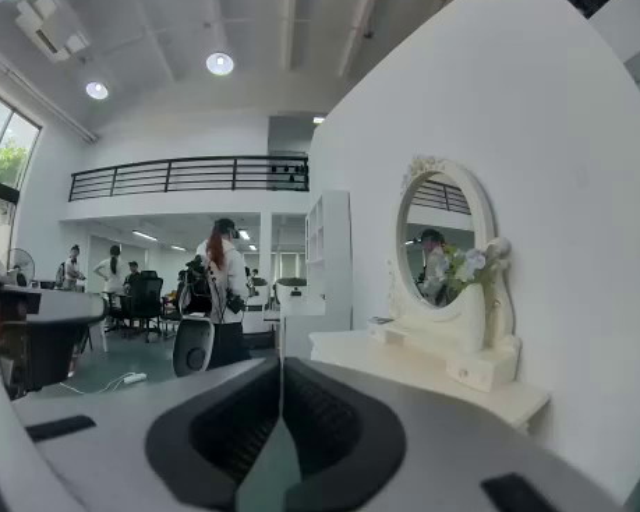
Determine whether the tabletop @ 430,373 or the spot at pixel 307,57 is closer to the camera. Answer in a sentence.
The tabletop @ 430,373 is nearer.

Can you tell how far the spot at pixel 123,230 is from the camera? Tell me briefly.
About 4.29 meters.

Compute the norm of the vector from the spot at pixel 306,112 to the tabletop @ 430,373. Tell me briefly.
Just about 4.91 meters.

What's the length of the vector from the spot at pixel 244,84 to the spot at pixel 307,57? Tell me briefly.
Around 1.47 meters, point to point.

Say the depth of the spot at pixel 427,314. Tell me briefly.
0.85 meters or so.

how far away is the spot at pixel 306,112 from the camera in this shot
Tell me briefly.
4.03 meters from the camera.

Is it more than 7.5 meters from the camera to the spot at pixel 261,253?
no

